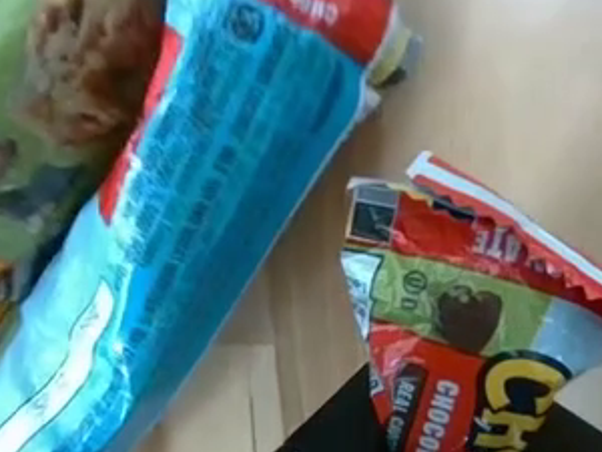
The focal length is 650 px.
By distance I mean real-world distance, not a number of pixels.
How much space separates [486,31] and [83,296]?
78 mm

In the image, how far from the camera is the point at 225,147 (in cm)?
9.6

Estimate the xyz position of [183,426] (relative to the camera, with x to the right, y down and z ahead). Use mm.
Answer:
(-24, 42, 137)

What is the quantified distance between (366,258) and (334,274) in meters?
0.048

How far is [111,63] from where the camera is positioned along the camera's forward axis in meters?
0.099

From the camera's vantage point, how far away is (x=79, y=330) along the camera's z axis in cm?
10.8

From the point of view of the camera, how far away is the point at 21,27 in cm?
9.5

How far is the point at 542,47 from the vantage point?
107 millimetres

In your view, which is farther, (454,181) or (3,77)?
(3,77)

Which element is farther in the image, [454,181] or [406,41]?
[406,41]

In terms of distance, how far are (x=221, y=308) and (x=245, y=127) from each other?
32 mm

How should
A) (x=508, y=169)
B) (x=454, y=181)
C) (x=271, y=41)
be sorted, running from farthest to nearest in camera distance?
(x=508, y=169) → (x=271, y=41) → (x=454, y=181)

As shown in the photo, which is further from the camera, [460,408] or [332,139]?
[332,139]

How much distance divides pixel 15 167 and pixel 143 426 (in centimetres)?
4.9

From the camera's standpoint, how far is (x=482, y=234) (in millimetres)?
70

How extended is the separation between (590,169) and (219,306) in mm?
69

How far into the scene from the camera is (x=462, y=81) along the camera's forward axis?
110 mm

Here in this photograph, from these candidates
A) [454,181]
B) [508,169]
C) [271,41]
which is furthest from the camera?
[508,169]

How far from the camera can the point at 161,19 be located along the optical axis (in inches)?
3.84

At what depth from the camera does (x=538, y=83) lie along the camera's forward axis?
0.109 metres

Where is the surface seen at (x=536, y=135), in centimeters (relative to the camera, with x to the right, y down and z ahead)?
(4.1, -1.6, 11.1)

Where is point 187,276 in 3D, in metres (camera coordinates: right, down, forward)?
(-0.017, 0.008, 0.103)

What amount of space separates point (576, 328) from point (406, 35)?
0.059 metres
